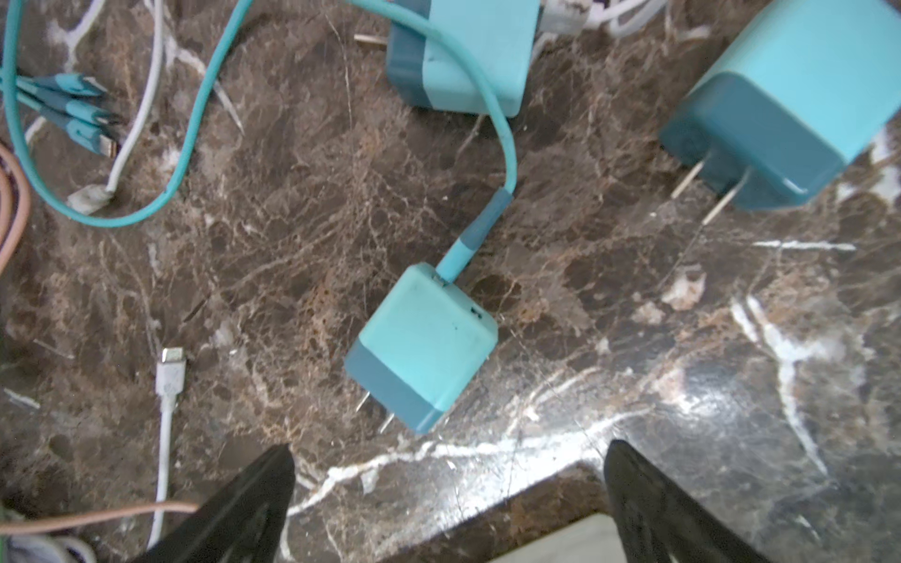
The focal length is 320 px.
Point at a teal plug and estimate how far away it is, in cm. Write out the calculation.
Position in the image: (427, 341)
Opposite edges: (374, 312), (468, 383)
Apparent size = sqrt((468 - 374)^2 + (383 - 312)^2) = 118 px
Real size: about 4.0 cm
Distance = focal length * real size / apparent size = 320 * 4.0 / 118 = 10.8 cm
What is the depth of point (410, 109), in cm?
12.6
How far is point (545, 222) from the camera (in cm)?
12.3
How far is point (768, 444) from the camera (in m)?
0.119
